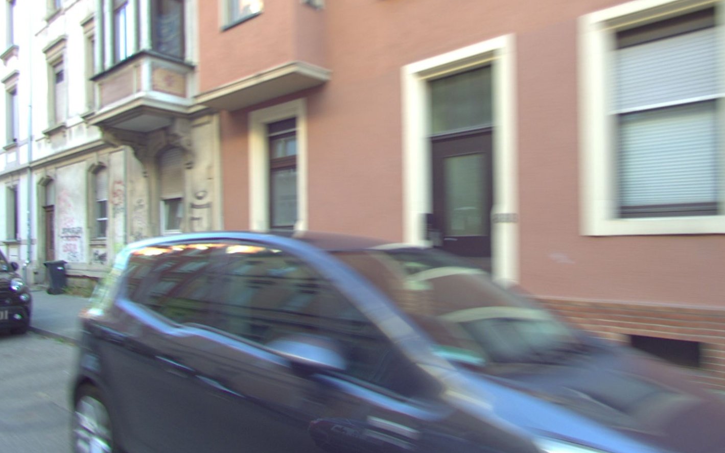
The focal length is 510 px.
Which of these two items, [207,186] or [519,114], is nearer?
[519,114]

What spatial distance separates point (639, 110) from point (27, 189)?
1814cm

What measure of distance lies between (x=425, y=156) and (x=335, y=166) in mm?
1538

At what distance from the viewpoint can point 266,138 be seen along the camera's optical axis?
905cm

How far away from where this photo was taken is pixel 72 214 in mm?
14466

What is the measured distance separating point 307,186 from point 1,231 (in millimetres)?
16640

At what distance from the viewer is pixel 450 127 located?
7432mm

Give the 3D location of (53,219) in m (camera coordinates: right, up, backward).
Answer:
(-9.32, 0.21, -15.37)

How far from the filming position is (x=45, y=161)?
1534 centimetres

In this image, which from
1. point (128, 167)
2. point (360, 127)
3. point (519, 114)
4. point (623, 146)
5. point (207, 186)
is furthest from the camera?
point (128, 167)

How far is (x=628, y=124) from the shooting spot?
5335 mm

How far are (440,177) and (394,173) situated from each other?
2.11 feet

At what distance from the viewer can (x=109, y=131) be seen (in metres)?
10.7

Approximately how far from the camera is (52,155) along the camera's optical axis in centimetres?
1549

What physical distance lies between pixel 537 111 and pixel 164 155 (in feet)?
27.6

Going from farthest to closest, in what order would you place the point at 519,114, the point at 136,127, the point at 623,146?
the point at 136,127
the point at 519,114
the point at 623,146

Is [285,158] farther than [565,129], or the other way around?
[285,158]

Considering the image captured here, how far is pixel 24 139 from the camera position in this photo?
1730cm

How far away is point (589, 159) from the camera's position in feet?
17.3

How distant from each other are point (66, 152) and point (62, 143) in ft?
3.41

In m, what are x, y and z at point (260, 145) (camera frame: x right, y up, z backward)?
(-1.78, 1.38, -8.95)

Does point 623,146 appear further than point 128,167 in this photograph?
No

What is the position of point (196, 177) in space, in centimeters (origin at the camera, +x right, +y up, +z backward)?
(-328, 93, -1007)
